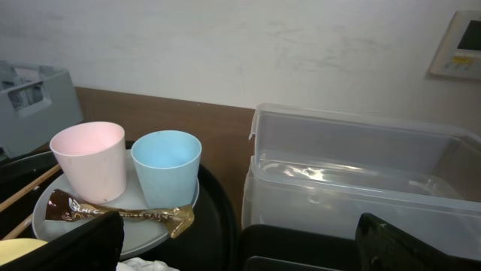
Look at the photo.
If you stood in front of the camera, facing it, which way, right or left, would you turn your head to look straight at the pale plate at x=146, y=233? right
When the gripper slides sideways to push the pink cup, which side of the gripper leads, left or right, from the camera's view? left
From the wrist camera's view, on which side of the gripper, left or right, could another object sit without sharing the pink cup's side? right
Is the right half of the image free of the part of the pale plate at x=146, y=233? yes
